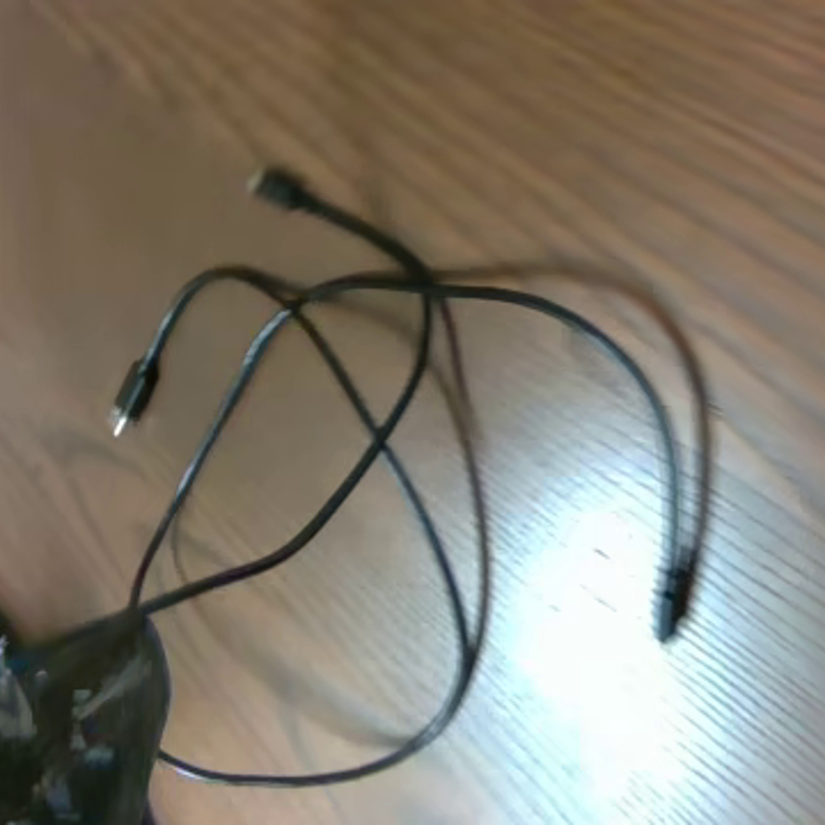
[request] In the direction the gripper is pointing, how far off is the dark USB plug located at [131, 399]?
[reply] Roughly 0.283 metres ahead of the tips.
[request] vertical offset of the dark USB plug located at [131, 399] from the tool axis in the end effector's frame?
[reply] Move 0.086 metres down.
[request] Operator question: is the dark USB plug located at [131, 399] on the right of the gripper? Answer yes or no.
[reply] no
